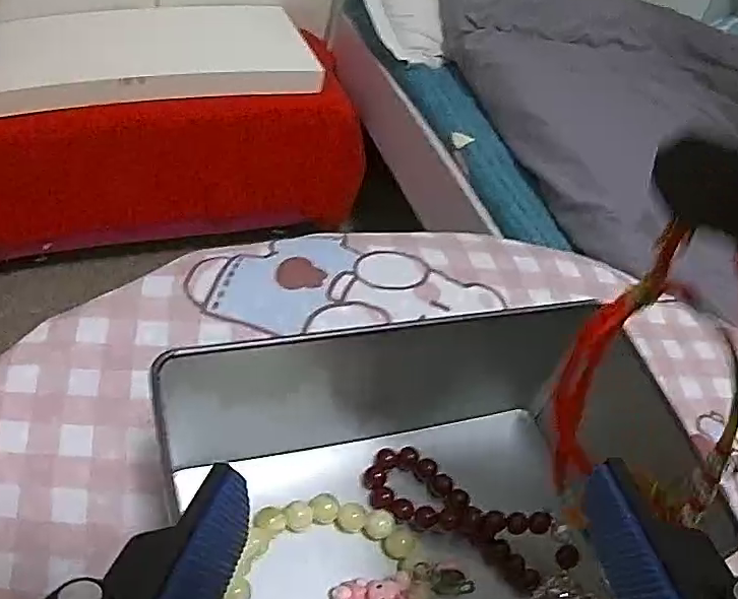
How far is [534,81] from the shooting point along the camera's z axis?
0.93 metres

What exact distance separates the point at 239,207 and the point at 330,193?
0.18m

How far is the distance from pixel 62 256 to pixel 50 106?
333mm

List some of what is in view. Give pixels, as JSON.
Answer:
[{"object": "pale green bead bracelet", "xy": [313, 598]}, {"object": "red string bracelet", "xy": [582, 369]}, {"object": "dark red bead bracelet", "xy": [466, 507]}]

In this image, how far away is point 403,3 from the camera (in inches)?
42.76

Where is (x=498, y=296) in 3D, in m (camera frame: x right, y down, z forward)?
(0.058, -0.001, 0.280)

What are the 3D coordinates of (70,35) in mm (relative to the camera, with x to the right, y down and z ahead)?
(-552, -481, 987)

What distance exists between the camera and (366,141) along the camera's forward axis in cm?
122.6

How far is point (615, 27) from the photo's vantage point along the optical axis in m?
1.10

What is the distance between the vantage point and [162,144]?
0.98m

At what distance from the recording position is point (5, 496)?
0.565 feet

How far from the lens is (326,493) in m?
0.20

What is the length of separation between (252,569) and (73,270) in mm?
1075

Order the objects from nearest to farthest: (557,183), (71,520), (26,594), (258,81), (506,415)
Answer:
(26,594) < (71,520) < (506,415) < (557,183) < (258,81)

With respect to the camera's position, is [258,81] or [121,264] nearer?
[258,81]

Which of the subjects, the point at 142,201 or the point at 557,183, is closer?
the point at 557,183

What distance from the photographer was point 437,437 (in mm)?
226

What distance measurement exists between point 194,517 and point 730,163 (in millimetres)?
111
